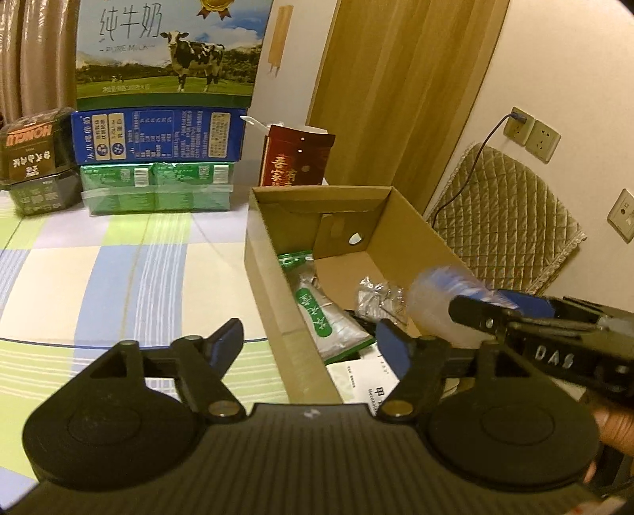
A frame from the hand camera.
range the point at (506,178) to the quilted chair at (503,222) (mm):
111
viewer distance to the dark red box (mm):
429
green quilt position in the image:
No green quilt visible
farther one between the point at (146,228) and the blue carton:
point at (146,228)
